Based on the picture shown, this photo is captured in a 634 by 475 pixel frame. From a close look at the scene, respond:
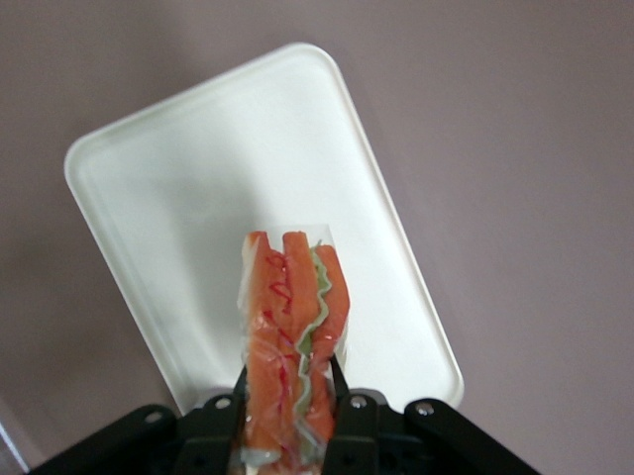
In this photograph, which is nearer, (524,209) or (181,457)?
(181,457)

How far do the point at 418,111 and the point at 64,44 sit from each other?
33.2 centimetres

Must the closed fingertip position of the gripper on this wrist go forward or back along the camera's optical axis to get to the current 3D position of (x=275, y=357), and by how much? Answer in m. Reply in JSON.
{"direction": "back", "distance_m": 0.027}

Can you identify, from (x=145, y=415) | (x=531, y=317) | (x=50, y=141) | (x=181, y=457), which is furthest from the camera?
(x=531, y=317)

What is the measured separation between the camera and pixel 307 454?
4.32 inches

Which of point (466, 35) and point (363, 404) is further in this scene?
point (466, 35)

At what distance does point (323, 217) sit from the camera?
1.201 ft

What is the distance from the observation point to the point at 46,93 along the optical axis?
34.9 centimetres

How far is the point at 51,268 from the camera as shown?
1.196 ft

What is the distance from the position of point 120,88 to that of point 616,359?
560mm

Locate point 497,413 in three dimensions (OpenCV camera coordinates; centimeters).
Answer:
(18.3, 18.2, 39.3)

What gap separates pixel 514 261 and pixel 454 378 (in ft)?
0.434

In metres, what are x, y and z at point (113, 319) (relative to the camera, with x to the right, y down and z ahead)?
(-0.204, 0.080, 0.371)

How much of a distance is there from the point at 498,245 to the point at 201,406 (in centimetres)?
34.2

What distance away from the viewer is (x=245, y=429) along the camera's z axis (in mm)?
115

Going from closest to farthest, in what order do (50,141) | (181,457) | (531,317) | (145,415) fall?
(181,457) < (145,415) < (50,141) < (531,317)

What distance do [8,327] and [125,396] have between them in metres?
0.131

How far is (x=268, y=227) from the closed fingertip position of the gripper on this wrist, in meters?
0.223

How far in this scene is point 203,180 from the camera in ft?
1.180

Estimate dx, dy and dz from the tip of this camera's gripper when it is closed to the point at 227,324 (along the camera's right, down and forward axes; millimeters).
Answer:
(-82, 31, 219)

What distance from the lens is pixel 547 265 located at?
0.379m

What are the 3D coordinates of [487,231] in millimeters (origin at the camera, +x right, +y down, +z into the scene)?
(163, -7, 373)

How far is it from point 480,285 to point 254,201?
0.780ft

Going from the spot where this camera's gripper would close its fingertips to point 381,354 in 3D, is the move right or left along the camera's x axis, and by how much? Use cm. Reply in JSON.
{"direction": "right", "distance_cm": 7.0}

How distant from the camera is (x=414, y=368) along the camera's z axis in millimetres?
383

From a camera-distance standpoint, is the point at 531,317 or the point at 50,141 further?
the point at 531,317

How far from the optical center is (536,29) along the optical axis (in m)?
0.356
